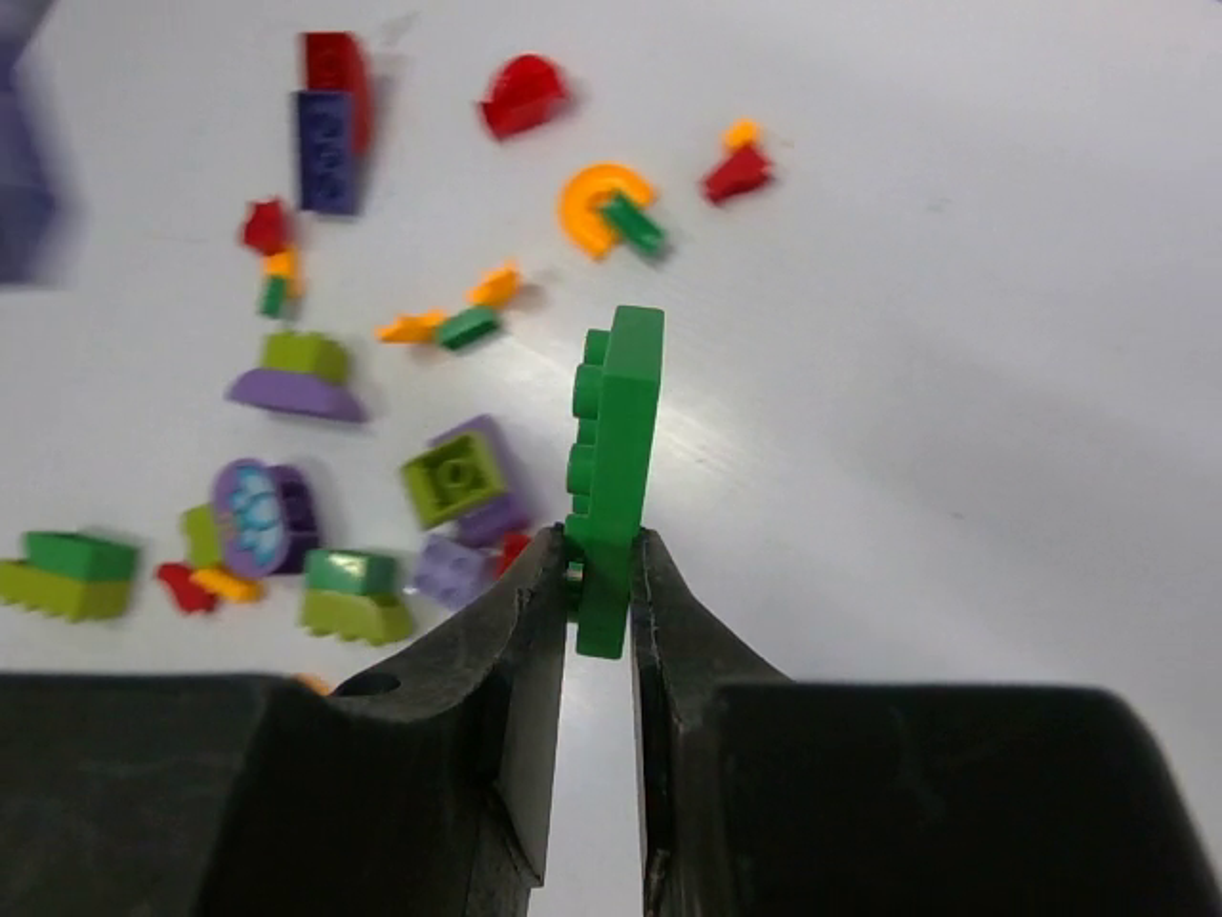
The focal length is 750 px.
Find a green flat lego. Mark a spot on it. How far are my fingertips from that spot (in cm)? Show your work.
Where the fingertips would meet: at (599, 548), depth ≈ 14.9 cm
Green flat lego: at (617, 459), depth ≈ 12.8 cm
Forward = object depth − fingertip depth = 12.8 − 14.9 = -2.1 cm
Right of the fingertips ≈ 0.4 cm
Down from the fingertips ≈ -1.8 cm
Total distance = √(forward² + right² + down²) = √((-2.1)² + 0.4² + (-1.8)²) = 2.8 cm
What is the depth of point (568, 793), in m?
0.363
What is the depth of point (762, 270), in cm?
37.9
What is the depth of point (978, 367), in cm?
35.2
